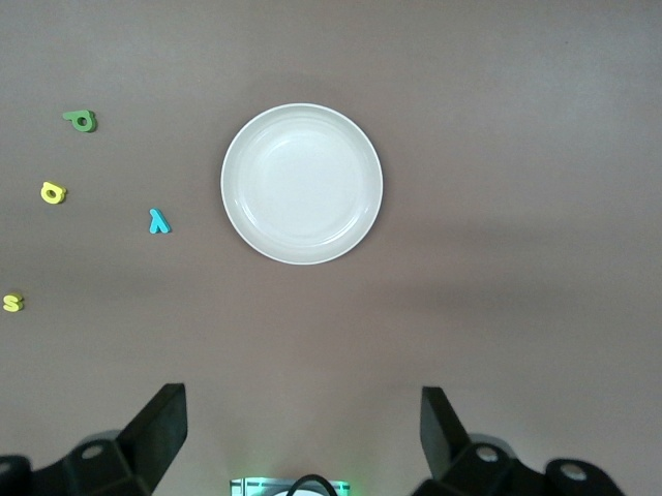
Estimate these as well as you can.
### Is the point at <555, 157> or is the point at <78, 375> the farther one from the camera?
The point at <78, 375>

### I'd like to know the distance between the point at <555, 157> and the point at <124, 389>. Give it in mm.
690mm

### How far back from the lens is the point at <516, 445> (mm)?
641mm

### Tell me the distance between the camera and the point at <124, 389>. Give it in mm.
599mm

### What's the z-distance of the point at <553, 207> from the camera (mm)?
528mm

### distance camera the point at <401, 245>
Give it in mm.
540mm

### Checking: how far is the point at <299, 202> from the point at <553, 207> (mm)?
337mm

